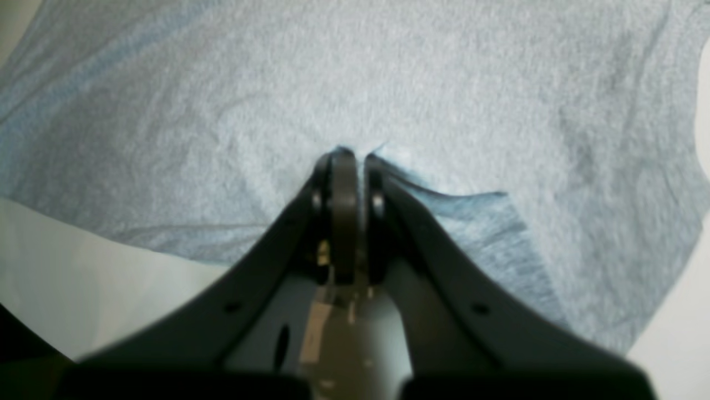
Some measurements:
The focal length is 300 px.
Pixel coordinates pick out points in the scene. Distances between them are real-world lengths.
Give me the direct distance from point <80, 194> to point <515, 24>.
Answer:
404 millimetres
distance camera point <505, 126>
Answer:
208 millimetres
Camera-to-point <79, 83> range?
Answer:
291 millimetres
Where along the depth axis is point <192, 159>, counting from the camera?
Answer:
261 millimetres
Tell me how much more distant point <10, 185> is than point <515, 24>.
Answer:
86 millimetres
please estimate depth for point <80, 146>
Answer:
288 millimetres
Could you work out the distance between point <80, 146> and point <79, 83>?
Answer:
63 millimetres
